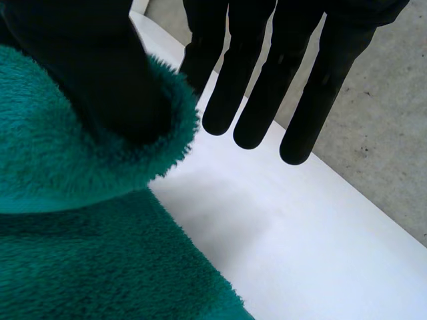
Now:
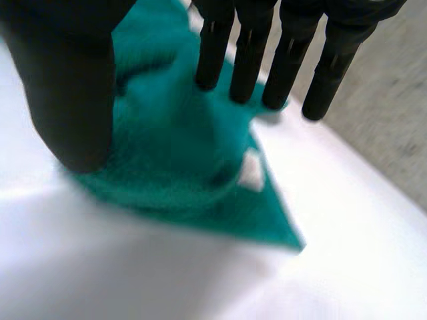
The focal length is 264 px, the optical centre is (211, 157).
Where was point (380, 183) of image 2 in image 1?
[340, 186]
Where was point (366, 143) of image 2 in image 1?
[326, 147]
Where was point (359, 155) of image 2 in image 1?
[320, 159]
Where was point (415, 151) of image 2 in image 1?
[368, 154]
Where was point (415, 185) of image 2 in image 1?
[369, 184]
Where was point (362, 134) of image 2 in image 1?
[322, 139]
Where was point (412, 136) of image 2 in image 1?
[365, 140]
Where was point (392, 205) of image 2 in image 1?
[351, 209]
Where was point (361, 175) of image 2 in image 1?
[324, 182]
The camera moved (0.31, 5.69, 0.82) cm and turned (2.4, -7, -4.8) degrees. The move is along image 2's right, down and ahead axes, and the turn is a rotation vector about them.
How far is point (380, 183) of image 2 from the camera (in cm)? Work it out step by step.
In image 1: (340, 186)
Lens distortion: small
Corrected for the turn = (340, 186) rotated by (-2.4, 7, 4.8) degrees = (380, 213)
Shift in y = 213 - 183 = 30 px
Pixels from centre = 213 - 157 = 56 px
Depth = (focal length × move down - pixels from centre × move ahead) / shift = (264 × 5.69 - 56 × 0.82) / 30 = (1502.16 - 45.92) / 30 = 1456.24 / 30 = 48.5 cm
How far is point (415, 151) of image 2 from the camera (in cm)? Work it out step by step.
In image 1: (368, 154)
Lens distortion: small
Corrected for the turn = (368, 154) rotated by (-2.4, 7, 4.8) degrees = (415, 181)
Shift in y = 181 - 151 = 30 px
Pixels from centre = 181 - 157 = 24 px
Depth = (focal length × move down - pixels from centre × move ahead) / shift = (264 × 5.69 - 24 × 0.82) / 30 = (1502.16 - 19.68) / 30 = 1482.48 / 30 = 49.4 cm
